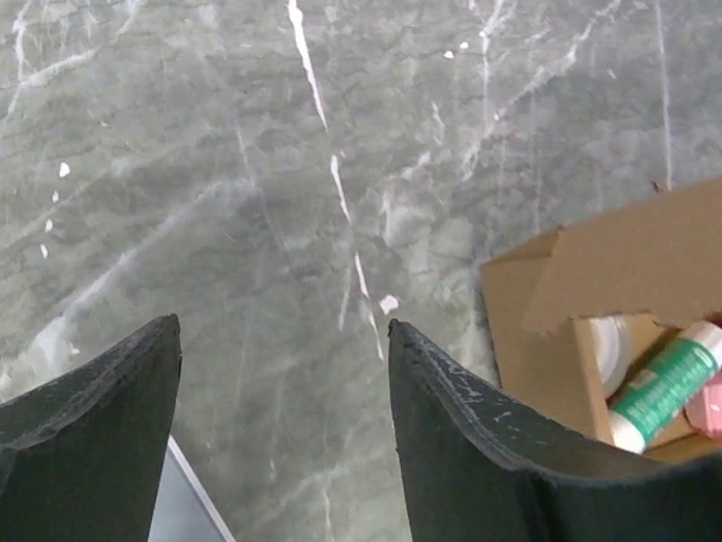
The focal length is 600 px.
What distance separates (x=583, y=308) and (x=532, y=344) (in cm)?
5.9

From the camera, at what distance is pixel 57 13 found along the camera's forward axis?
21.3 centimetres

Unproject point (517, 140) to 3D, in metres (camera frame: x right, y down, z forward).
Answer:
(0.070, -0.059, 0.279)

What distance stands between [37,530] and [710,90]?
373mm

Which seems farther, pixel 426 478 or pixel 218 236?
pixel 218 236

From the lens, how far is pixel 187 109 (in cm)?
22.3

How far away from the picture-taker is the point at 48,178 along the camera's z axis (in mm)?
198

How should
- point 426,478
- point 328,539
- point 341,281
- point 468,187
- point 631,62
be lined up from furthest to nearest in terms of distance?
point 631,62
point 468,187
point 341,281
point 328,539
point 426,478

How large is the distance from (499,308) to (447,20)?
14.0 centimetres

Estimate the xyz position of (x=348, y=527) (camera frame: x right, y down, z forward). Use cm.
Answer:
(-0.5, 8.8, 21.0)

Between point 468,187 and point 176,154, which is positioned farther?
point 468,187

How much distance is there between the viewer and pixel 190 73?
0.745 feet

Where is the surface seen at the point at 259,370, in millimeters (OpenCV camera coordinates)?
(-36, 35, 211)

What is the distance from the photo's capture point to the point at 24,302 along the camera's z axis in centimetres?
18.7

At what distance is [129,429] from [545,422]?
69 millimetres

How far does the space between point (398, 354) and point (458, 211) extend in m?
0.14

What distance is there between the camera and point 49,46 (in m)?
0.21

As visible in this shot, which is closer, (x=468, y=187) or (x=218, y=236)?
(x=218, y=236)

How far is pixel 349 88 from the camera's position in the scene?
0.25 meters

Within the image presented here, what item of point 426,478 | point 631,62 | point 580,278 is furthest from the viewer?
point 631,62

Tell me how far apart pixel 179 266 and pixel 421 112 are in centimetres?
12.5

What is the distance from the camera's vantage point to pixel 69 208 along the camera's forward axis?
0.20m

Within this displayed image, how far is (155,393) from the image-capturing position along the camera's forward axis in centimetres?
12.0
